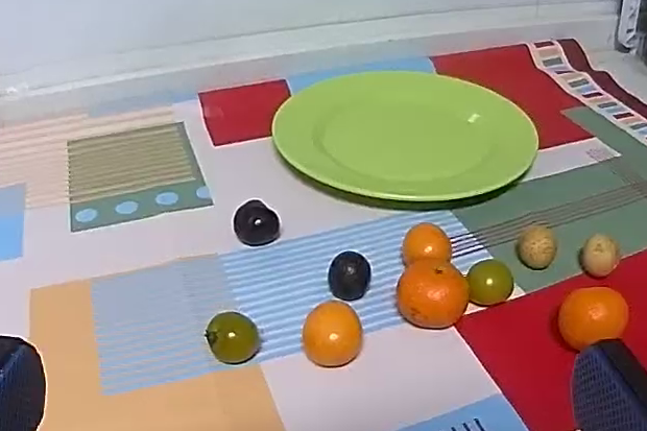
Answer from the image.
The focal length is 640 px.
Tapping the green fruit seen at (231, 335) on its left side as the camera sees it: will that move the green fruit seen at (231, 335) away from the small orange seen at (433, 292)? no
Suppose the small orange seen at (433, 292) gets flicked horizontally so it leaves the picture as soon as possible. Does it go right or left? right
